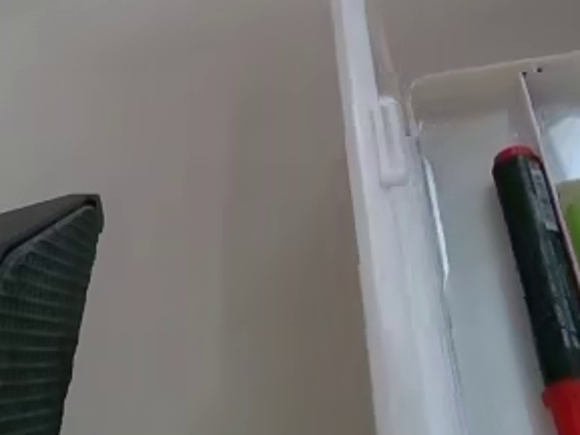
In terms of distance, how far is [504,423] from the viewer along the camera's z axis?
23.0 centimetres

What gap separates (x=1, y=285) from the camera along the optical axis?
0.071 meters

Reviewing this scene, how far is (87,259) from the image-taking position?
9.8 centimetres

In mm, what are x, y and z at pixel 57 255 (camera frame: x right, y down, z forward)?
(-25, 4, 86)

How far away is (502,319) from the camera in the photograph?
0.811 ft

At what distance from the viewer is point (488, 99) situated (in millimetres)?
293

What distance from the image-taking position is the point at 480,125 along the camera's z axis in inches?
11.34

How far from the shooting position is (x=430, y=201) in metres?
0.272

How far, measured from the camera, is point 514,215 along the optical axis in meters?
0.251

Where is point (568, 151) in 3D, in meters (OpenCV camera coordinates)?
(0.097, -0.023, 0.272)

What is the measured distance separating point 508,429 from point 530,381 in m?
0.016

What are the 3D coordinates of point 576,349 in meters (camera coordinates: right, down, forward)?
(0.081, 0.037, 0.223)

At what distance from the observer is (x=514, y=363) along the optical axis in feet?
0.785
